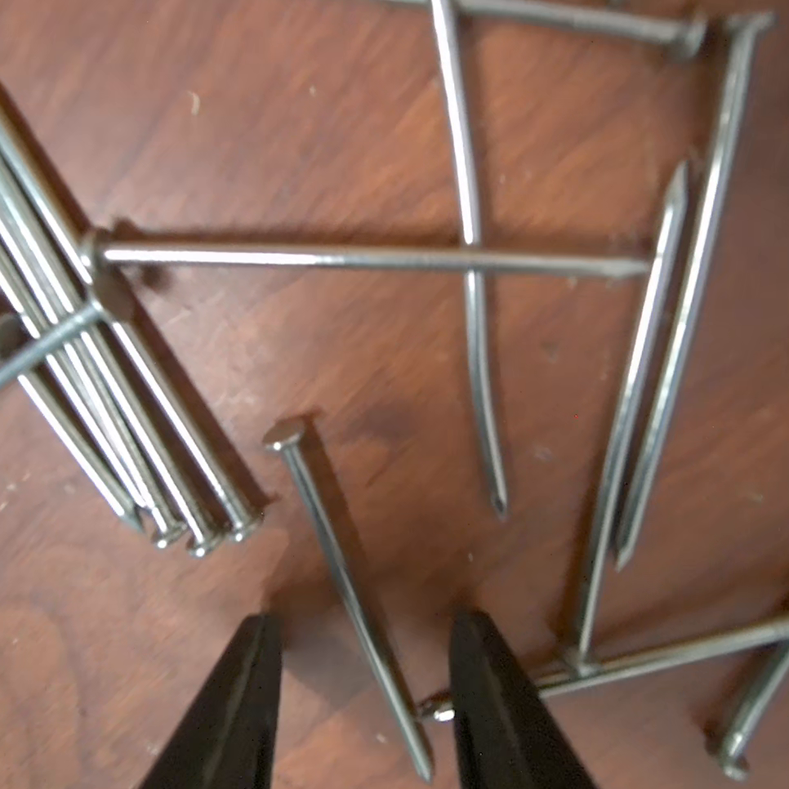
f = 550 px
Going by the picture from the wrist, should the gripper shift up or shift down to point at the single nail at (351, 593)? Tell me briefly.
=> Up, as the camera sees it.
From the jaws, how far left or right is the single nail at (351, 593) (cm)? Answer in a sentence.
=> It comes to 0.3 centimeters left.
